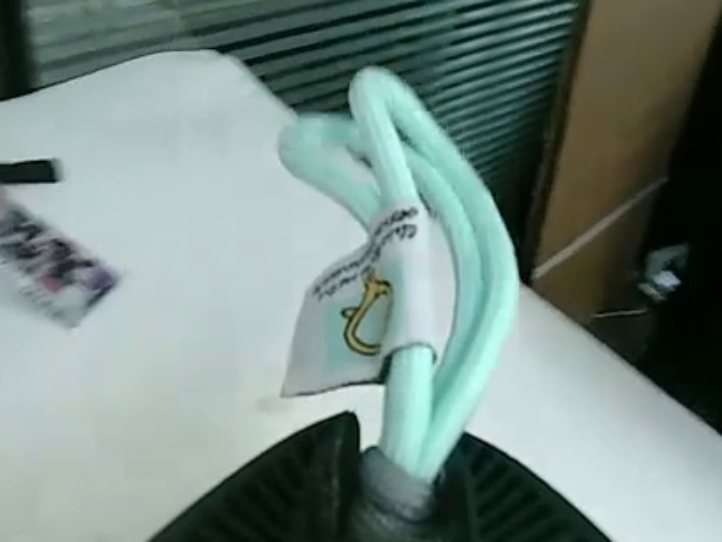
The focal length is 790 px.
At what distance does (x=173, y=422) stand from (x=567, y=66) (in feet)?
3.024

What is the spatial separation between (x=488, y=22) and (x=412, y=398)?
41.89 inches

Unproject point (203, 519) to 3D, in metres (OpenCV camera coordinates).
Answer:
(-0.020, 0.033, 0.105)

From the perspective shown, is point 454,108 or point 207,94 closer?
point 207,94

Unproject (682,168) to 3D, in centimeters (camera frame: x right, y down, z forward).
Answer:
(71.1, -22.8, 173.0)

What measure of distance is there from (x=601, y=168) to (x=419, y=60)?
523 millimetres

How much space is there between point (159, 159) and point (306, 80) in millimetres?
332

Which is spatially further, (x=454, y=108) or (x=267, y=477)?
(x=454, y=108)

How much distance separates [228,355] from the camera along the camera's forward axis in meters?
0.523

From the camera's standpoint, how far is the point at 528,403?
1.726ft

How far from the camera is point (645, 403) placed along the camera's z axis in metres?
0.540

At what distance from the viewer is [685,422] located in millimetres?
532

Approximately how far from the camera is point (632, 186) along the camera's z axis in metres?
1.612

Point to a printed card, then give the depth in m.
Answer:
(37, 256), 0.520 m

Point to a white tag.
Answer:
[362,311]

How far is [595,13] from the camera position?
1130 millimetres

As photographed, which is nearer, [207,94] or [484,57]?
[207,94]

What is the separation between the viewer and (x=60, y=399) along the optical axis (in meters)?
0.481

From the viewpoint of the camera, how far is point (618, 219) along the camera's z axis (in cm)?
163.9
